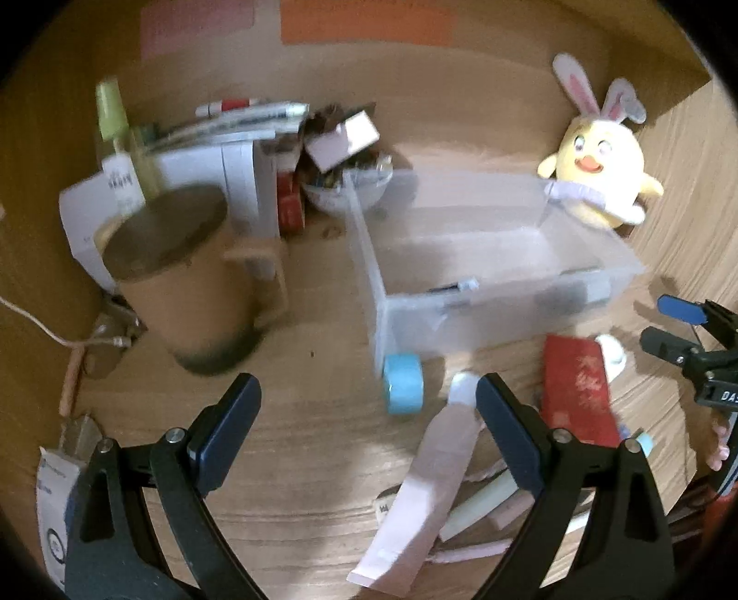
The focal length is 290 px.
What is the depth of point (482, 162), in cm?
37.3
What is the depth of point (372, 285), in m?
0.144
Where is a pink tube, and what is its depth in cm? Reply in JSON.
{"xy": [429, 489], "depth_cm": 12.8}
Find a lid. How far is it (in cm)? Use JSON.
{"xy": [168, 229], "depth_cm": 12.2}
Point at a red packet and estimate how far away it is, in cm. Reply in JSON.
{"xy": [576, 392], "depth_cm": 15.0}
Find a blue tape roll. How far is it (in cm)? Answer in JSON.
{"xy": [403, 383], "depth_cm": 15.3}
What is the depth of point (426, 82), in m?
0.275
